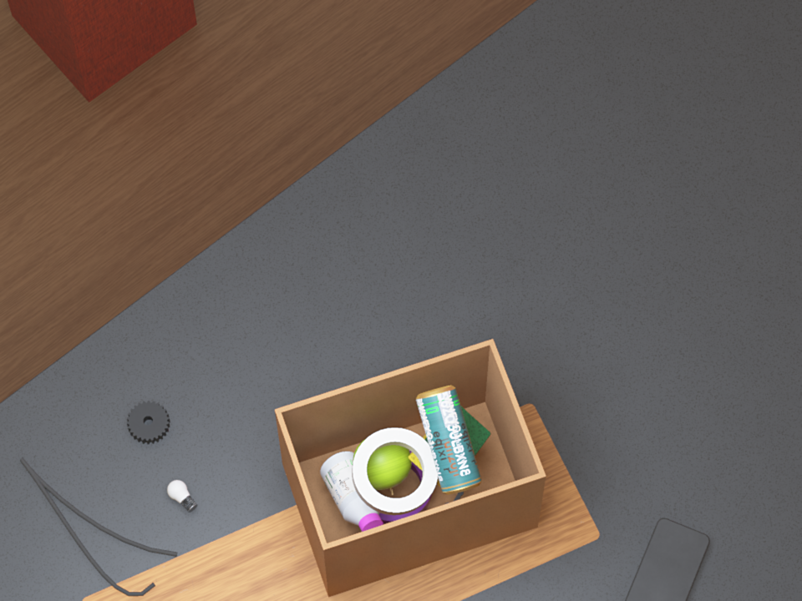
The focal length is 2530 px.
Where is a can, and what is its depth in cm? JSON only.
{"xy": [449, 440], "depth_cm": 324.2}
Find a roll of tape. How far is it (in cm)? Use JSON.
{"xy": [368, 490], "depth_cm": 326.6}
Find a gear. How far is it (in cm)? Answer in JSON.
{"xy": [151, 429], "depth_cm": 347.3}
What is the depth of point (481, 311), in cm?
355.6
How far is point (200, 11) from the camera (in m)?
4.57
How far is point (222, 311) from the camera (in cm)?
355.7
